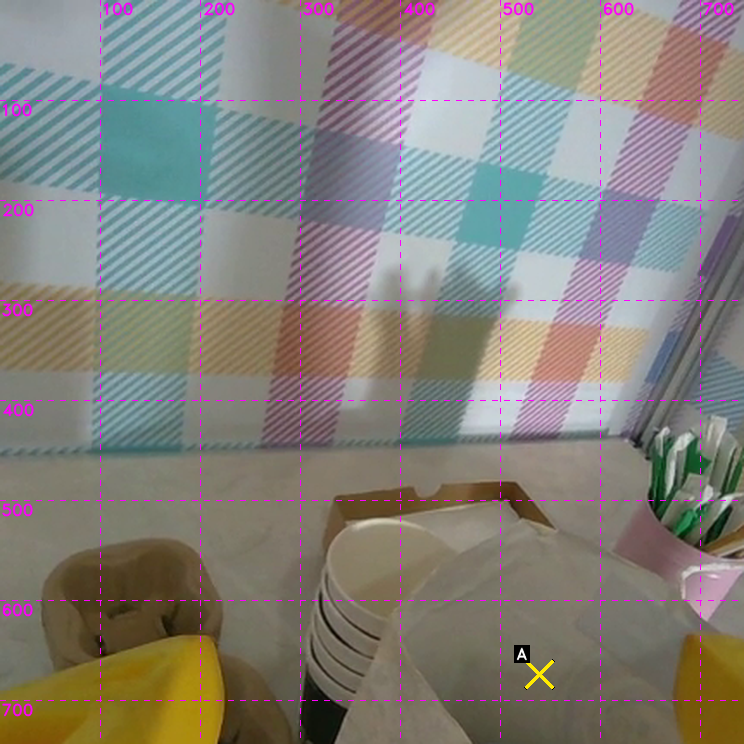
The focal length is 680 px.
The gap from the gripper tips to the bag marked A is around 11.8 inches.
